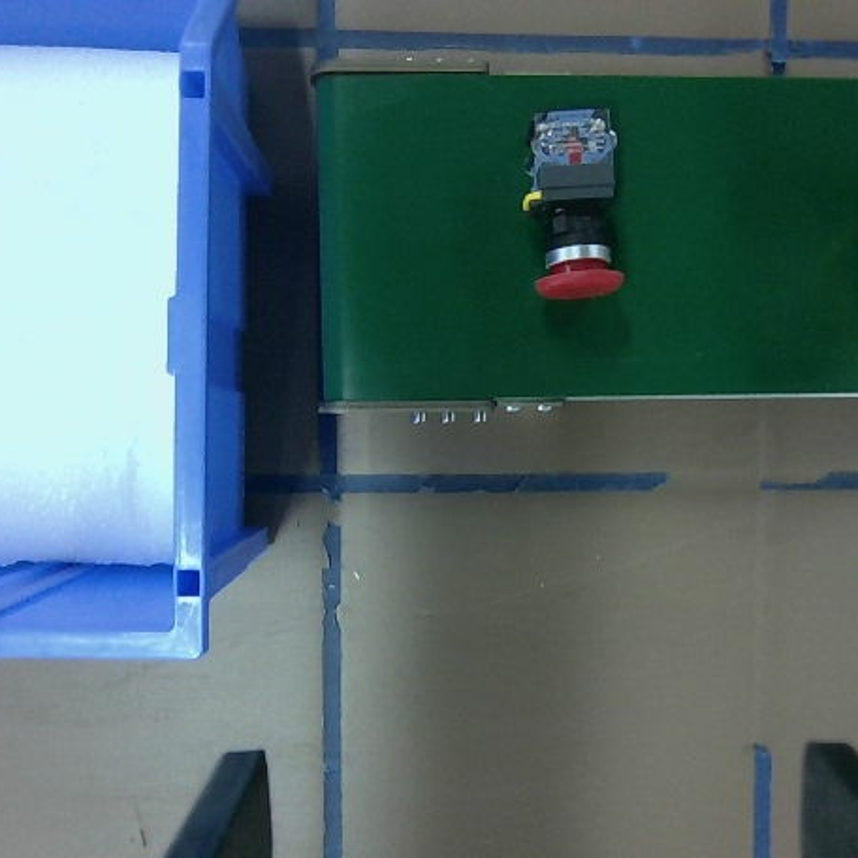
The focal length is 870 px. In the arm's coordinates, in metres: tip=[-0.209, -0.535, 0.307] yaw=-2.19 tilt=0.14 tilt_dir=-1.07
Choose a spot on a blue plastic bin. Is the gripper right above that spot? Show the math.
Blue plastic bin: at (23, 610)
Where the gripper would land: (454, 568)
Offset right in the image ≈ -0.180 m
Offset up in the image ≈ 0.001 m
Image right, in the arm's axes = (cos(yaw), sin(yaw)) = (cos(-2.19), sin(-2.19)) = (-0.580, -0.814)
Image up, in the arm's axes = (-sin(yaw), cos(yaw)) = (0.814, -0.580)
Move = offset right × image right + offset up × image up = -0.180 × (-0.580, -0.814) + 0.001 × (0.814, -0.580) = (0.105, 0.146) m
New position = tip + move = (-0.209, -0.535) + (0.105, 0.146) = (-0.104, -0.389) m
Distance to move = √(0.105² + 0.146²) = 0.180 m
Lined up (within 0.02 m)? 0.180 ≥ 0.02, so no
